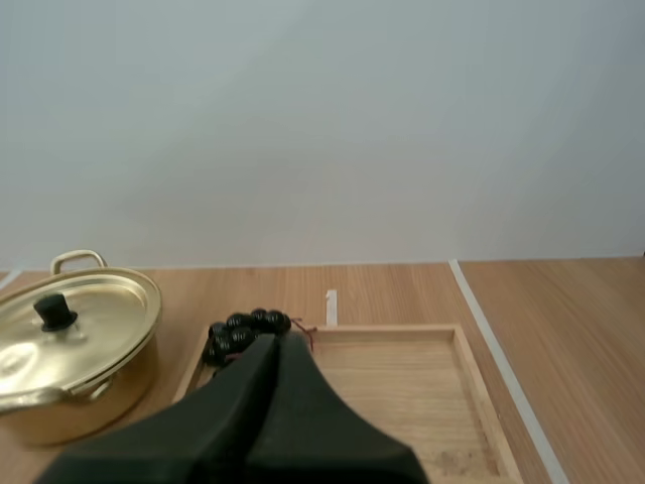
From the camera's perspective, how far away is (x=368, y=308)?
45.7cm

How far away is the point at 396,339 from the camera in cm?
39.3

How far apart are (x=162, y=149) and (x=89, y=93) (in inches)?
3.67

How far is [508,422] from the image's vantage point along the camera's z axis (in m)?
0.32

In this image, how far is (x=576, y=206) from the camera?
0.49 metres

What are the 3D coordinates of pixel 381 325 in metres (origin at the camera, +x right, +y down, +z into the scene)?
(0.056, 0.081, 0.395)

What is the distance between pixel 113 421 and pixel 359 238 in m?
0.33

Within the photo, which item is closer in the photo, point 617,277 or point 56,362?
point 56,362

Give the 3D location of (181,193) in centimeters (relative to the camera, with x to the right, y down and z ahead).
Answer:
(-18.0, -6.5, 48.9)

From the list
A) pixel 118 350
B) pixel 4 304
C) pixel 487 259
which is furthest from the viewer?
pixel 487 259

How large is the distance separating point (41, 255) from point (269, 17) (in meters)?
0.45

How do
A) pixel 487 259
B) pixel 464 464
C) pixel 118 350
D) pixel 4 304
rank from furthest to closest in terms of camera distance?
pixel 487 259
pixel 4 304
pixel 118 350
pixel 464 464

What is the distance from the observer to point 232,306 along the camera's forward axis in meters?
0.47

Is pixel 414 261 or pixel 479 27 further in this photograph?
pixel 414 261

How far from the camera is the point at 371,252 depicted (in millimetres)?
529

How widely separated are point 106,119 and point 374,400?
1.361ft

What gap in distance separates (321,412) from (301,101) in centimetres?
40.6

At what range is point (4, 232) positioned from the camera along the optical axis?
525mm

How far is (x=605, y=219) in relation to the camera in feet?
1.63

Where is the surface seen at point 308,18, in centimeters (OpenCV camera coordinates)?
(-1.7, -22.5, 38.6)

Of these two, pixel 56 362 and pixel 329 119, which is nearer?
pixel 56 362

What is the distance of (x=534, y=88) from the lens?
0.42m

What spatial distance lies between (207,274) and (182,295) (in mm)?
49
